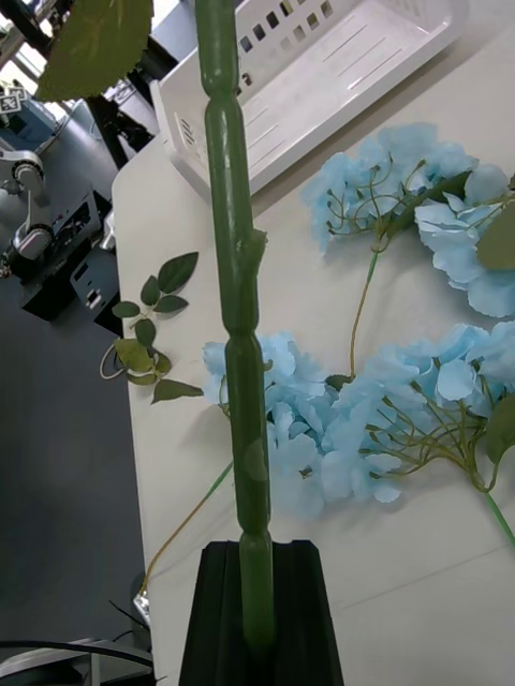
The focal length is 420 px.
<question>Pretend the robot grabs the large green leaf at pixel <172, 274> and brings it to the fluffy pale-blue hydrangea flower at pixel <342, 196>. Does the gripper carry it left or right in the frame?</question>
<answer>right</answer>
<question>quick one: does the saw-edged green leaf at pixel <498, 247> move right or left to get to the large green leaf at pixel <172, 274>?</question>
<answer>left</answer>
<question>For the saw-edged green leaf at pixel <498, 247> to reach the large green leaf at pixel <172, 274>, which depth direction relative to the camera is needed: farther or closer?</question>
<answer>farther</answer>
<question>If the large green leaf at pixel <172, 274> is the reference, is the fluffy pale-blue hydrangea flower at pixel <342, 196> farther from the camera or closer?</question>
<answer>closer</answer>
